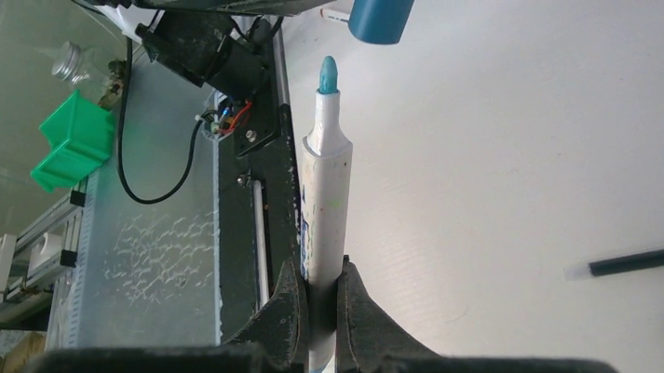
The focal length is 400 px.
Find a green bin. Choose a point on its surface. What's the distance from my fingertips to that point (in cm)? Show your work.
Where the fingertips would meet: at (324, 268), depth ≈ 14.9 cm
Green bin: at (75, 135), depth ≈ 70.1 cm
Forward = object depth - fingertip depth = 70.1 - 14.9 = 55.2 cm
Right of the fingertips ≈ -44.5 cm
Down from the fingertips ≈ -17.2 cm
Total distance = √(forward² + right² + down²) = √(55.2² + (-44.5)² + (-17.2)²) = 73.0 cm
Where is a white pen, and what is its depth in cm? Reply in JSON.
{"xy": [322, 186], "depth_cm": 10.0}
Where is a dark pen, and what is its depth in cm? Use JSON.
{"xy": [653, 259], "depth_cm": 22.9}
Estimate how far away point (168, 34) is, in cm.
40.3
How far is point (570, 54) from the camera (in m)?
0.295
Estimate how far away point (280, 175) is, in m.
0.449
